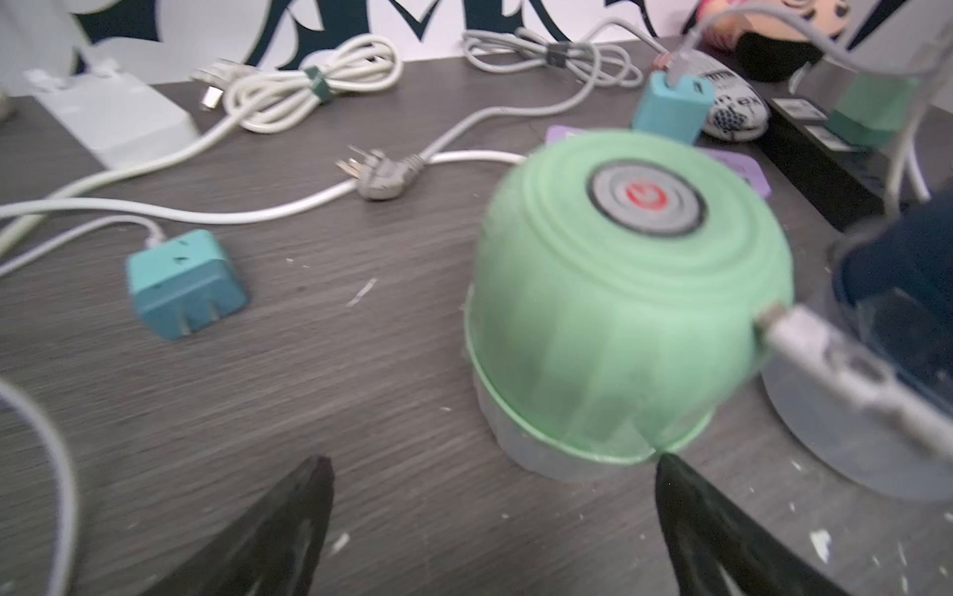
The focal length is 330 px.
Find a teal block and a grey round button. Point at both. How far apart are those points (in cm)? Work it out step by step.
Teal block: at (673, 110), depth ≈ 21.6 cm
Grey round button: at (640, 195), depth ≈ 8.3 cm
Offset across the image ≈ 12.0 cm
Depth offset = 21.6 - 8.3 = 13.3 cm
Total distance = √(offset across the image² + depth offset²) = √(12.0² + 13.3²) = 17.9 cm
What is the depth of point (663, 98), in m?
0.213
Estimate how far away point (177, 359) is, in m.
0.169
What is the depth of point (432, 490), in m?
0.140
